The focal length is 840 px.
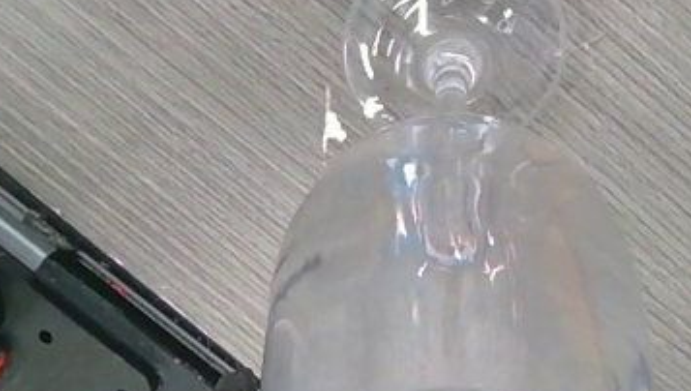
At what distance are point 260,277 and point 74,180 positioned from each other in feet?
0.271

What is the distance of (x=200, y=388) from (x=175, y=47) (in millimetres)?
136

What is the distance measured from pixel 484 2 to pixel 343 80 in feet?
0.174

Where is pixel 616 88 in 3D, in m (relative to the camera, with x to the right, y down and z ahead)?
(0.088, -0.034, 0.284)

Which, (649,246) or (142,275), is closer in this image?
(649,246)

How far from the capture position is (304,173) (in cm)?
30.9

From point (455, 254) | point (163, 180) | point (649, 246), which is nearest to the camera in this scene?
point (455, 254)

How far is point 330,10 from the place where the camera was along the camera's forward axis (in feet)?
0.962

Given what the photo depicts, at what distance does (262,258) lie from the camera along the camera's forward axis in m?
0.321

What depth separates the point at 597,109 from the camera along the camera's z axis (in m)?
0.287

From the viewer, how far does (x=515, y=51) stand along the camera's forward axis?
0.287 metres

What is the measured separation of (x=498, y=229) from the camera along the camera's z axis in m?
0.138

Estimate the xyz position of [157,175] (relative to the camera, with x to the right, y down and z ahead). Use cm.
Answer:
(-7.2, -0.7, 32.0)

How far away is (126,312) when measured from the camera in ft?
1.104

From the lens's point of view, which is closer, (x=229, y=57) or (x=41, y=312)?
(x=229, y=57)

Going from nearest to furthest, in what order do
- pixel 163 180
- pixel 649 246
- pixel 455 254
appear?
1. pixel 455 254
2. pixel 649 246
3. pixel 163 180

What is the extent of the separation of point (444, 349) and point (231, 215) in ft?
0.672

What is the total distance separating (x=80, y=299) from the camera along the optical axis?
1.099 ft

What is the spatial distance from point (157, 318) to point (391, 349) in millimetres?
234

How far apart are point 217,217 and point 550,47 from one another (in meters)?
0.133

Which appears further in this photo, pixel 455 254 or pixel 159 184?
pixel 159 184

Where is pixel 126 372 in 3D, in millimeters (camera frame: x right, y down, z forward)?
(-90, 72, 333)

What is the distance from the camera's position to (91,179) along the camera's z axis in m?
0.325
